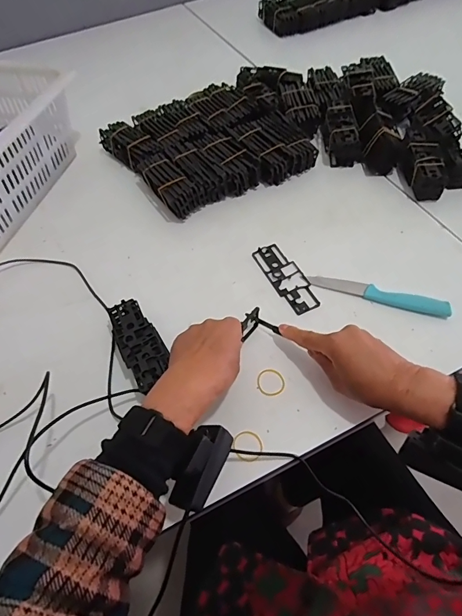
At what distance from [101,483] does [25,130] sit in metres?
0.554

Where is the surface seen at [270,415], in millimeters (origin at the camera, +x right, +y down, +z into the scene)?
(43, 118, 427)

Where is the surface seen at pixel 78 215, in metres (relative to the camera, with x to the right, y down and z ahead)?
(-0.253, -0.153, 0.641)

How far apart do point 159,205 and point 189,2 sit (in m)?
0.887

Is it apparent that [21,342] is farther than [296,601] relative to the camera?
Yes

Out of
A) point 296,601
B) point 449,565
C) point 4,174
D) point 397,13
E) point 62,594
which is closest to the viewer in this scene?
point 62,594

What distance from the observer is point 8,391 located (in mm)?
466

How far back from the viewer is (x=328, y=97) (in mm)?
705

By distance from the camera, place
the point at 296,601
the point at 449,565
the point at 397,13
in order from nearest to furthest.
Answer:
the point at 296,601 → the point at 449,565 → the point at 397,13

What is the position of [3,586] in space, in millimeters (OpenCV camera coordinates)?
(-143, 175, 244)

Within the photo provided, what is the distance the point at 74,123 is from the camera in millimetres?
762

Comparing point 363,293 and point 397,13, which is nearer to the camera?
point 363,293

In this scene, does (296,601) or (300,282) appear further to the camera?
(300,282)

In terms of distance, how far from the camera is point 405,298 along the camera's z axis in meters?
0.486

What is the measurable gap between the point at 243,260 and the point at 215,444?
0.962ft

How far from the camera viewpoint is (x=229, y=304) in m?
0.513

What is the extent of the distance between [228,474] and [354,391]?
0.147 meters

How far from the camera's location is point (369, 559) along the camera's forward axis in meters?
0.432

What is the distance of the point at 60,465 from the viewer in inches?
16.56

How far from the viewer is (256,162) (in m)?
0.611

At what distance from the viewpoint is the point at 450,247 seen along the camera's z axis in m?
0.543

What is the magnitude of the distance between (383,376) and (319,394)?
9.1cm

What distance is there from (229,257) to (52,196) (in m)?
0.353
